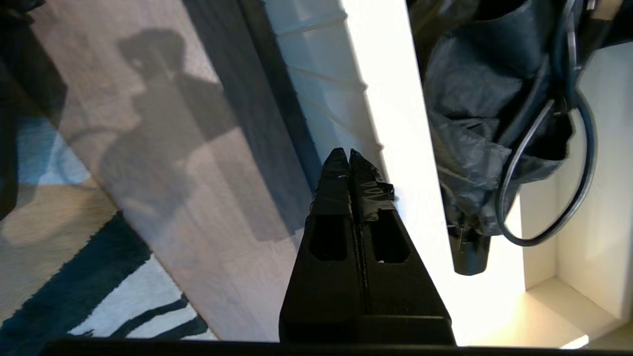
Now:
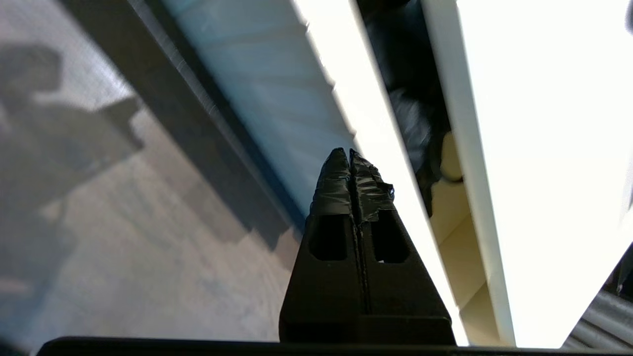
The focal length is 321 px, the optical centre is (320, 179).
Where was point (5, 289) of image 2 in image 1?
[151, 194]
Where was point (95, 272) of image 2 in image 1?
[215, 203]
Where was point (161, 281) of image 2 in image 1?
[262, 229]
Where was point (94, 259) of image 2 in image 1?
[217, 190]
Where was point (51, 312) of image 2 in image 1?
[175, 225]
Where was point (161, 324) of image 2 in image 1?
[251, 268]
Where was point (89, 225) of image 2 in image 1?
[222, 159]
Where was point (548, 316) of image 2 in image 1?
out of view
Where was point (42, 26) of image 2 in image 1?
out of view
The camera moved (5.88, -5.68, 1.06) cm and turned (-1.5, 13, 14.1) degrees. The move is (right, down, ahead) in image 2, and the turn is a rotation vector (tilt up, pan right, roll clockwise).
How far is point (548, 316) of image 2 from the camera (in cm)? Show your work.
Same point in image 1: out of view, so can't triangulate
Depth by eye ≈ 35.2 cm
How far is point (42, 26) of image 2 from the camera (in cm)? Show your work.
Same point in image 1: out of view, so can't triangulate
Depth by eye ≈ 36.6 cm
